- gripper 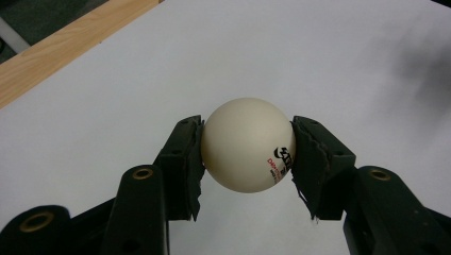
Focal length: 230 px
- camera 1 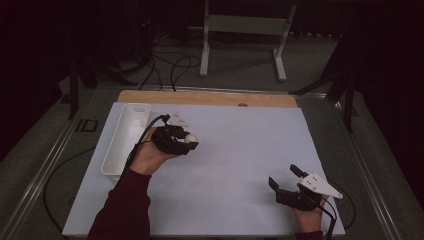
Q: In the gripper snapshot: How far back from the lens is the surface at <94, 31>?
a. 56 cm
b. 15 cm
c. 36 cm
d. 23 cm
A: c
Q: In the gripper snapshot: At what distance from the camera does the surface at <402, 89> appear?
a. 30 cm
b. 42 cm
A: a
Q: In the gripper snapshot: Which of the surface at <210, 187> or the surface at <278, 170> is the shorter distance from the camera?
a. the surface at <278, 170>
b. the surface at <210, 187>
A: a
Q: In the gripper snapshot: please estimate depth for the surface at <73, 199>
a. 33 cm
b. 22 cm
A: b
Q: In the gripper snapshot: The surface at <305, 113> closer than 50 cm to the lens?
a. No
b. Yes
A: b
